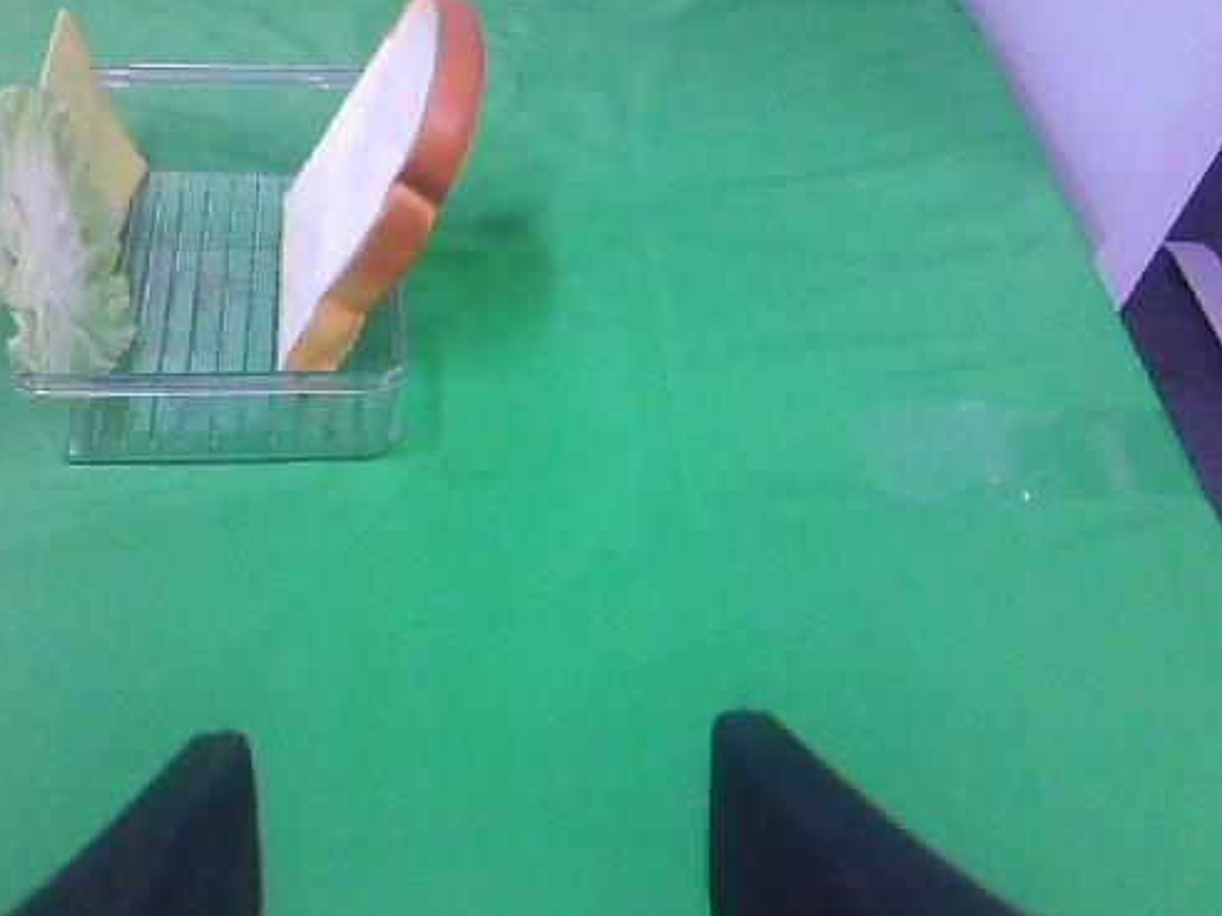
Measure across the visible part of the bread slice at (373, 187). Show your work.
Physical size ≈ 13.8 cm
Endpoints: (276, 339), (478, 25)
Apparent size = √((478 − 276)² + (339 − 25)²) = 373 px
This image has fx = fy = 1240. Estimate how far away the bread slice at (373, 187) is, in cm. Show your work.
Distance = focal length × physical size / apparent size = 1240 × 13.8 / 373 = 45.9 cm
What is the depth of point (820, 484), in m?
0.467
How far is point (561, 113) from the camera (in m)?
0.615
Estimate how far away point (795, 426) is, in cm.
48.6
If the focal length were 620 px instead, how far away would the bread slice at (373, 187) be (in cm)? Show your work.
Distance = focal length × physical size / apparent size = 620 × 13.8 / 373 = 22.9 cm
